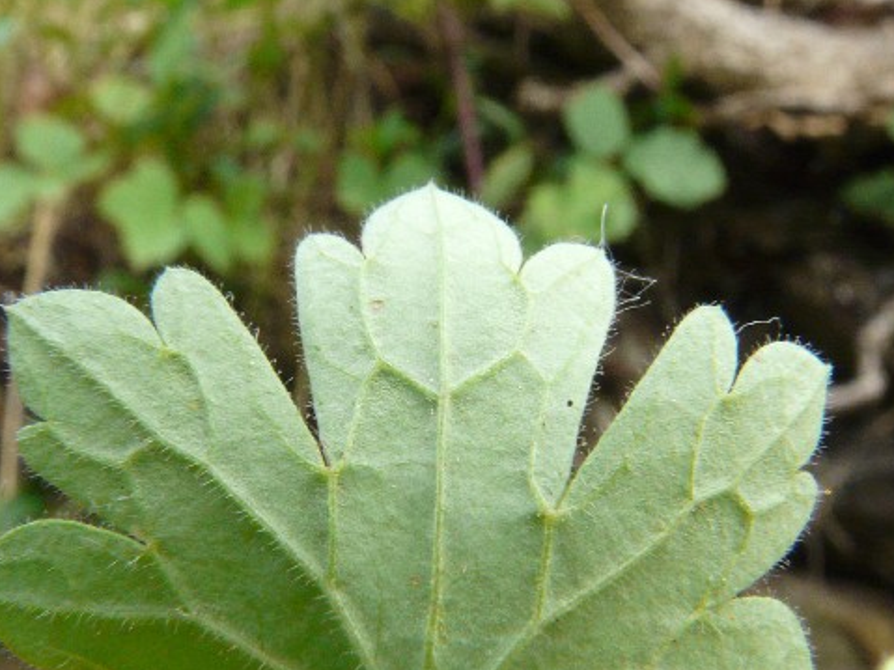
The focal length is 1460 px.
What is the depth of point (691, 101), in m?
0.588
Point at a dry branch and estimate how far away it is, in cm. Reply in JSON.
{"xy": [754, 36], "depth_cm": 58.1}
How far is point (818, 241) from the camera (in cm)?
59.9
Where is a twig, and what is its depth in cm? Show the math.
Position in the image: (12, 392)
Opposite edges: (4, 501), (49, 202)
Span in pixels = √((49 - 4)² + (501 - 202)²) = 302 px
Real span ≈ 12.2 cm
Distance = focal length × real span / span in pixels = 1460 × 12.2 / 302 = 59.0 cm
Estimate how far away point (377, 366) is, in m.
0.252
